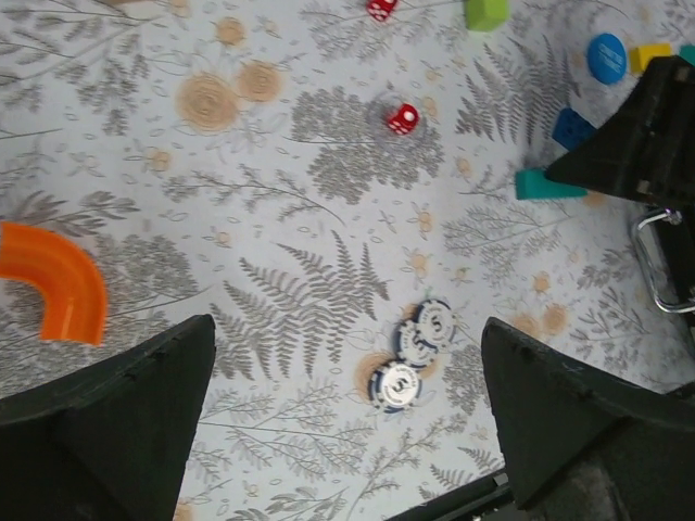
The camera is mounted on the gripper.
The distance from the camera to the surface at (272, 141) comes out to 34 cm.
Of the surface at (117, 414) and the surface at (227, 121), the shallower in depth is the surface at (117, 414).
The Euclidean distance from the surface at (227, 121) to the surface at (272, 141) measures 3 cm.
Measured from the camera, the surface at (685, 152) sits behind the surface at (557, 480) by 24 cm.
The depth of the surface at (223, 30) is 33 cm.
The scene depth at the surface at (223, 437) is 32 cm.
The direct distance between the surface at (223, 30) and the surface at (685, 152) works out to 34 cm.
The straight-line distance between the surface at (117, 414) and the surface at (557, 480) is 9 cm.
